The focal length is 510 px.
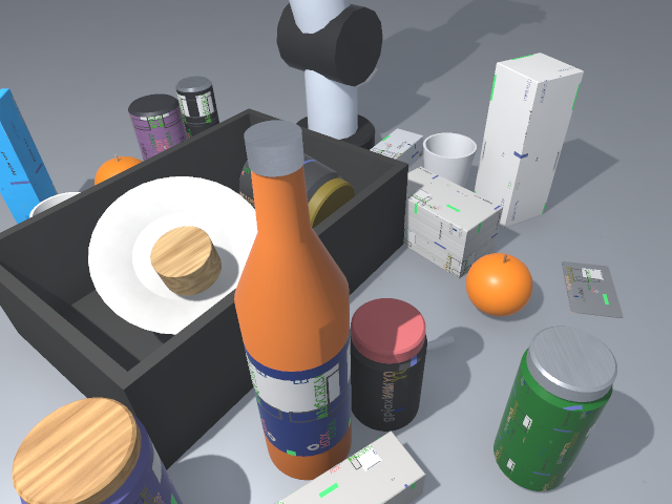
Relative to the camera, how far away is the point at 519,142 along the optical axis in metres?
0.608

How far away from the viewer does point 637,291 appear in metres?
0.587

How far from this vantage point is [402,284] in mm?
608

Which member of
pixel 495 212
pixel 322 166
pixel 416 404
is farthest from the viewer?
pixel 495 212

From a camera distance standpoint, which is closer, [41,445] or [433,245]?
[41,445]

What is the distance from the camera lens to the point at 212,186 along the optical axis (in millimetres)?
562

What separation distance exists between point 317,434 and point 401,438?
10.5cm

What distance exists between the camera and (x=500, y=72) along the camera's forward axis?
1.975ft

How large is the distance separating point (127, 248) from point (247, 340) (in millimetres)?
248

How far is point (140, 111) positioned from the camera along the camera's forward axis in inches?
29.02

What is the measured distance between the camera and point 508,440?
40.1cm

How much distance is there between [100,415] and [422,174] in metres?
0.469

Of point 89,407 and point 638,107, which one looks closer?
point 89,407

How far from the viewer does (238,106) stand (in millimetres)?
1000

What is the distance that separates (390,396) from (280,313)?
16.1 centimetres

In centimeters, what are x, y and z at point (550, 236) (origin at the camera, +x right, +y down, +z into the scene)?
(28.0, -2.0, 66.7)

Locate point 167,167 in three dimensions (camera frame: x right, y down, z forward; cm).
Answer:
(-20.7, -10.4, 62.6)
